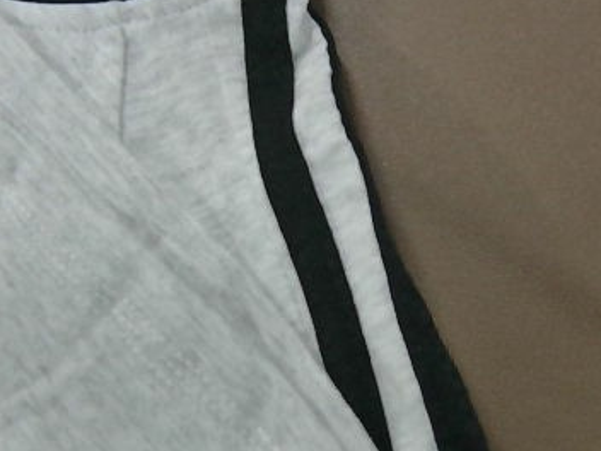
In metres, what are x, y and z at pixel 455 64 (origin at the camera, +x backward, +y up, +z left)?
(-0.188, 0.039, -0.037)

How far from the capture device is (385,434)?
174 mm

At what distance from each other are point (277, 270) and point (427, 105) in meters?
0.05

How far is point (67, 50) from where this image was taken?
0.669 feet

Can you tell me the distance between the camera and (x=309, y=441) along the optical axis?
0.580ft

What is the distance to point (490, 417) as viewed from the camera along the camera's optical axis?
0.17 metres

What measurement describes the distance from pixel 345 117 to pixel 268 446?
7.9 centimetres

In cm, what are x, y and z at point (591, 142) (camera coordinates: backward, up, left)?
(-18.0, 1.9, -6.7)

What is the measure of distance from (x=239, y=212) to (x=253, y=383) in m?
0.04

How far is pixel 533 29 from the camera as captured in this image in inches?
7.33

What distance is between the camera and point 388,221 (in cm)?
18.5

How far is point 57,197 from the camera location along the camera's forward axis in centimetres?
19.6

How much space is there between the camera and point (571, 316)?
0.573 feet

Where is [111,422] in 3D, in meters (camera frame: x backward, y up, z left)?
(-0.187, -0.047, 0.045)

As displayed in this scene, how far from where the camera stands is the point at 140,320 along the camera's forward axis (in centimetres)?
18.8

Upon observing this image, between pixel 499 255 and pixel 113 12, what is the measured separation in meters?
0.11

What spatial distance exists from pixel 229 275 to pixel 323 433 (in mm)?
42

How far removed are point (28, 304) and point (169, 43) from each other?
0.07 meters
